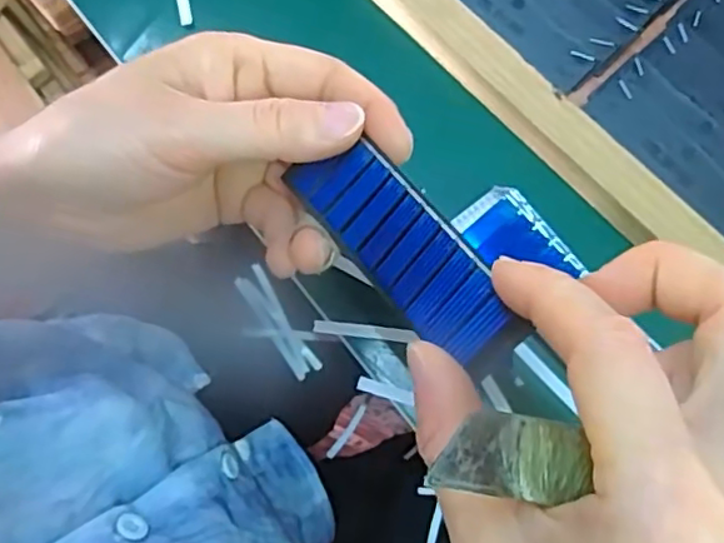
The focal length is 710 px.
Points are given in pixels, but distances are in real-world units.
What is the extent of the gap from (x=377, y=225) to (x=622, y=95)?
15.7 cm

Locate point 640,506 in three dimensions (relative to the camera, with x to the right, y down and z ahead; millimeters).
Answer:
(52, 44, 130)

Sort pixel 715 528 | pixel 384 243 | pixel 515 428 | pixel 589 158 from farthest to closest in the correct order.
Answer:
pixel 589 158, pixel 384 243, pixel 515 428, pixel 715 528

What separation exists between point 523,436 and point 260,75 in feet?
0.47

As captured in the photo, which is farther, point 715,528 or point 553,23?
point 553,23

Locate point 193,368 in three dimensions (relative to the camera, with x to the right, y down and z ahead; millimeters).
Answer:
(-99, 57, 429)

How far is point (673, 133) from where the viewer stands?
30.1 centimetres

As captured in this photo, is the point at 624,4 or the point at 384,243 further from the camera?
the point at 624,4

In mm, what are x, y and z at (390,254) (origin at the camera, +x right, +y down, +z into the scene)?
(9, -5, 212)

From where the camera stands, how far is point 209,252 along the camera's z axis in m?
0.48

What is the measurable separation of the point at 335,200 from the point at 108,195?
6.9 cm

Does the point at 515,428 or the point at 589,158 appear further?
the point at 589,158

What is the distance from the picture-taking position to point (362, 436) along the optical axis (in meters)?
0.49

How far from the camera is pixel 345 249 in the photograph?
0.22 metres

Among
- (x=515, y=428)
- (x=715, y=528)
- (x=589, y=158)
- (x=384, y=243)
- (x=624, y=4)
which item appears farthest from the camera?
(x=624, y=4)

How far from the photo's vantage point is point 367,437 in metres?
0.50

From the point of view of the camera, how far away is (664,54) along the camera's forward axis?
31.0 cm

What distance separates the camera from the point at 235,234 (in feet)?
1.58

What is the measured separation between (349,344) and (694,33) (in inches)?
8.27

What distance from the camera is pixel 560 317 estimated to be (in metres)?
0.16

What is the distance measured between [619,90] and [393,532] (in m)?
0.31

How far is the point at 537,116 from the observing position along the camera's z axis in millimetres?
294
